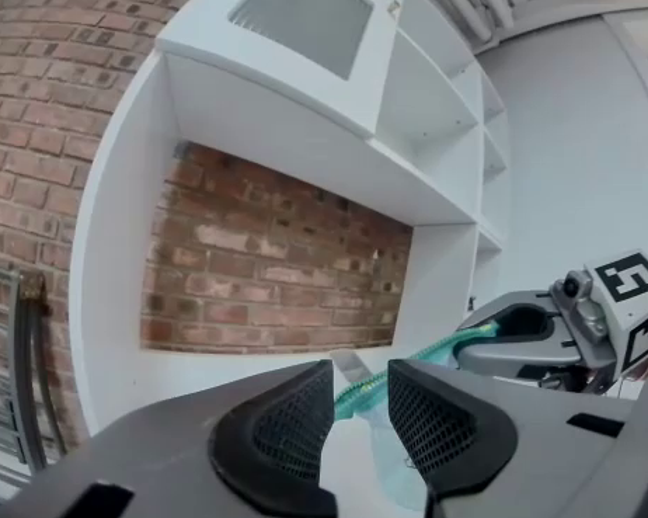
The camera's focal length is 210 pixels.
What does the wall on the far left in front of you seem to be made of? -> Brick
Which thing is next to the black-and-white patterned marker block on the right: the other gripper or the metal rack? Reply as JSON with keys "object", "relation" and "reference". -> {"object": "other gripper", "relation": "next to", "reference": "black-and-white patterned marker block"}
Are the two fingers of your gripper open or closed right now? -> Open, with a gap between them
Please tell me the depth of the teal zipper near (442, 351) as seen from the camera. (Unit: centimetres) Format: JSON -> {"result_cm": 15.1}
